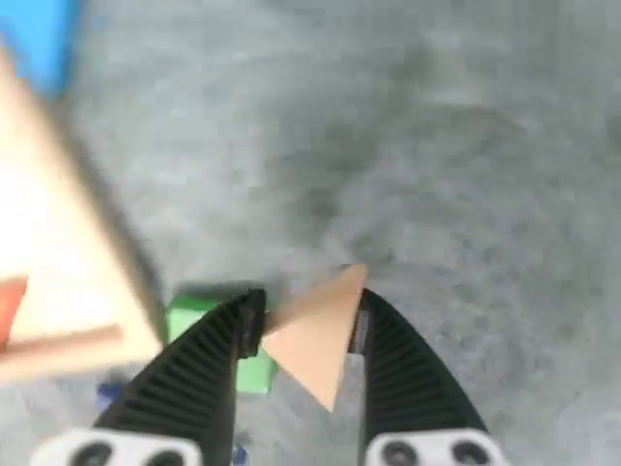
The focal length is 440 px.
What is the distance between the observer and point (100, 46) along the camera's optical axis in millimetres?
119

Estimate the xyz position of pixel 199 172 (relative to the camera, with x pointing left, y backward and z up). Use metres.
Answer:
(0.032, -0.134, 0.017)

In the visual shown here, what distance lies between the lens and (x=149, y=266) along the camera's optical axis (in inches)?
5.96

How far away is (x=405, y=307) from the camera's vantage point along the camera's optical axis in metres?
0.153

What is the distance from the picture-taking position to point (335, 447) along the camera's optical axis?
186 millimetres

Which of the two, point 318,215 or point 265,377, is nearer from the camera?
point 318,215

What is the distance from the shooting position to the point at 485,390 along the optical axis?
6.62 inches

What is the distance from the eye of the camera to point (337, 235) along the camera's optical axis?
14.2cm

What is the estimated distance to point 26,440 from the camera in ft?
0.647

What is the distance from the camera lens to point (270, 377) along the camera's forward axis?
16.2cm

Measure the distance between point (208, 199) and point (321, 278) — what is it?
0.150 ft

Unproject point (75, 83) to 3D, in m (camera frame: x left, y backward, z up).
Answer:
(0.065, -0.124, 0.040)

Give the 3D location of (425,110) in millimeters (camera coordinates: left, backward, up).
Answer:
(-33, -122, 32)

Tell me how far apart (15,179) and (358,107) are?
10.6cm

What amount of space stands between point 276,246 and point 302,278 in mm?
15

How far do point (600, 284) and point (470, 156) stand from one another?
0.065 meters

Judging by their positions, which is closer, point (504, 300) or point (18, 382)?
point (504, 300)

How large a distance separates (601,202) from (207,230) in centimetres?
12.1

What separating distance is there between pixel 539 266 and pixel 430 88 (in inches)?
2.73

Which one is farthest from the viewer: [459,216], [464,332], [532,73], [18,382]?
[18,382]

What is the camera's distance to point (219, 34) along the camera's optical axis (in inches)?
4.57

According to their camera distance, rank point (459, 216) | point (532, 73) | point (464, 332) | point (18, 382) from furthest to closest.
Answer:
point (18, 382) > point (464, 332) > point (459, 216) > point (532, 73)

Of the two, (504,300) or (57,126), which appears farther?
(504,300)
